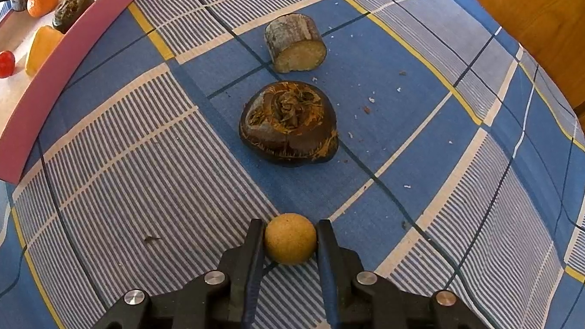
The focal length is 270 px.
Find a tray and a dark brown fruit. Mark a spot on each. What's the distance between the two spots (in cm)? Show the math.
Tray: at (93, 27), depth ≈ 13.9 cm
Dark brown fruit: at (289, 123), depth ≈ 12.2 cm
Offset in the image plane ≈ 16.6 cm
Depth offset = 13.9 − 12.2 = 1.7 cm
Total distance = √(offset in the image plane² + depth offset²) = √(16.6² + 1.7²) = 16.7 cm
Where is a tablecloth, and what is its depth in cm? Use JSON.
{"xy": [446, 157], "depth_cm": 15.3}
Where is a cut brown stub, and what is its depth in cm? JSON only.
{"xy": [295, 47], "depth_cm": 14.0}
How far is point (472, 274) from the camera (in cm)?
12.4
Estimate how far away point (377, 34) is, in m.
0.188
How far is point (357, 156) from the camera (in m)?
0.146
